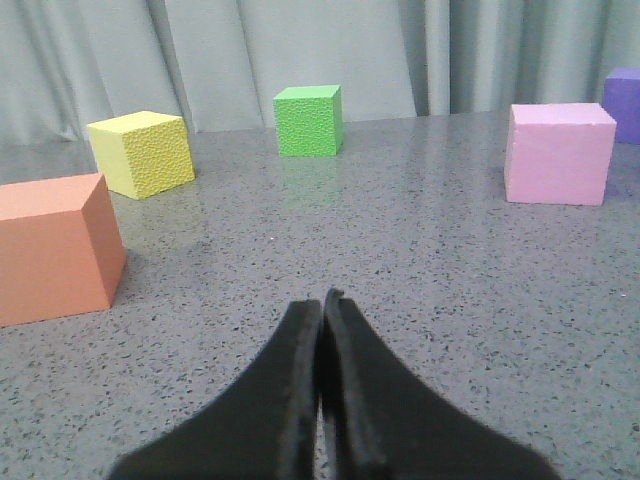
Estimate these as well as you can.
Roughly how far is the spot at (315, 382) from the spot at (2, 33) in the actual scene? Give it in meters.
They're about 0.659 meters apart.

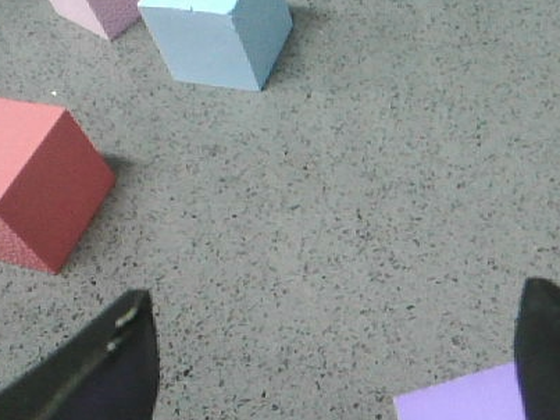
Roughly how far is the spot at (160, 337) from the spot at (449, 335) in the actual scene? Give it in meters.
They're about 0.128 meters apart.

